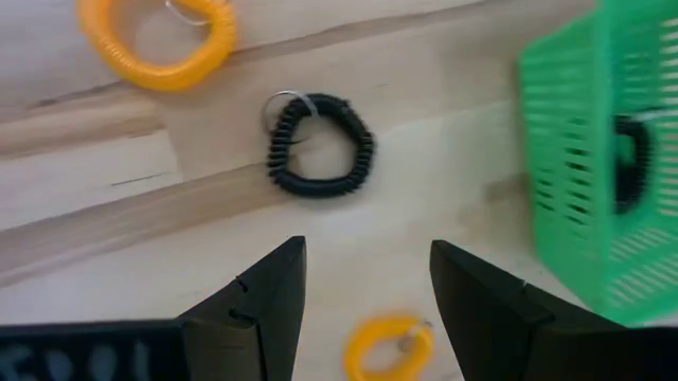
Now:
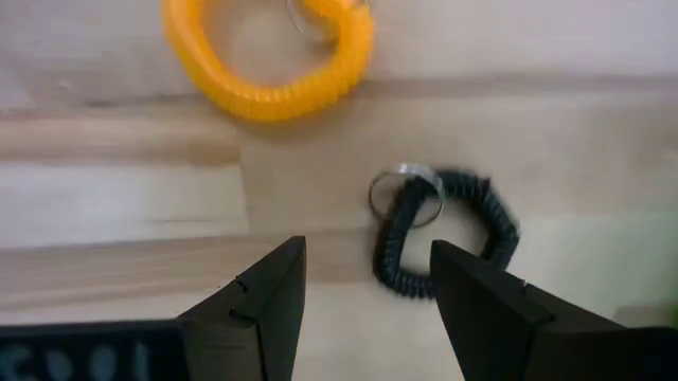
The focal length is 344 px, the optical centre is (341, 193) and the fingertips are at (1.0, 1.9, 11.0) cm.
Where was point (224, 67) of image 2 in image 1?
[135, 57]
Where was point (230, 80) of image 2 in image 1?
[141, 64]
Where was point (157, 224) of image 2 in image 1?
[115, 187]
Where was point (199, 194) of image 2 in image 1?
[140, 158]
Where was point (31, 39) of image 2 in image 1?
out of view
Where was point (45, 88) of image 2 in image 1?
out of view
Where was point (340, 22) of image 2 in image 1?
[208, 9]
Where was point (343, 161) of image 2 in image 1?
[239, 109]
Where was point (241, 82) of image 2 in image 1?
[149, 65]
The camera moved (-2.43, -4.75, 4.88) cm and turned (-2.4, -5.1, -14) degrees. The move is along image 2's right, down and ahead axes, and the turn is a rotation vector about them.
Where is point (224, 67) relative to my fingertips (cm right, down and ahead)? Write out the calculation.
Same point in image 1: (135, 57)
Lens distortion: small
Without the rotation = (135, 57) rotated by (2.4, 5.1, 14) degrees = (210, 5)
Shift in y = 5 - 67 = -62 px
Pixels from centre = 5 - 193 = -188 px
Depth = (focal length * move down - pixels from centre * move ahead) / shift = (344 * (-4.75) - (-188) * 4.88) / (-62) = (-1634 - (-917.44)) / (-62) = -716.56 / (-62) = 11.6 cm
Right of the camera = (x - centre x) * depth / focal length = (224 - 341) * 11.6 / 344 = -3.9 cm
Down from the camera = (y - centre y) * depth / focal length = (67 - 193) * 11.6 / 344 = -4.2 cm
From the fingertips = (right, down, depth) - fingertips = (-3.9, -4.2, 11.6) - (1.0, 1.9, 11.0) = (-4.9, -6.1, 0.6) cm
Between the fingers? no
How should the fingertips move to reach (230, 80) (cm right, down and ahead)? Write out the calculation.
Same point in image 1: (141, 64)
Lens distortion: small
Without the rotation = (141, 64) rotated by (2.4, 5.1, 14) degrees = (214, 13)
Shift in y = 13 - 80 = -67 px
Pixels from centre = 13 - 193 = -180 px
Depth = (focal length * move down - pixels from centre * move ahead) / shift = (344 * (-4.75) - (-180) * 4.88) / (-67) = (-1634 - (-878.4)) / (-67) = -755.6 / (-67) = 11.3 cm
Right of the camera = (x - centre x) * depth / focal length = (230 - 341) * 11.3 / 344 = -3.6 cm
Down from the camera = (y - centre y) * depth / focal length = (80 - 193) * 11.3 / 344 = -3.7 cm
From the fingertips = (right, down, depth) - fingertips = (-3.6, -3.7, 11.3) - (1.0, 1.9, 11.0) = (-4.6, -5.6, 0.3) cm
Between the fingers? no
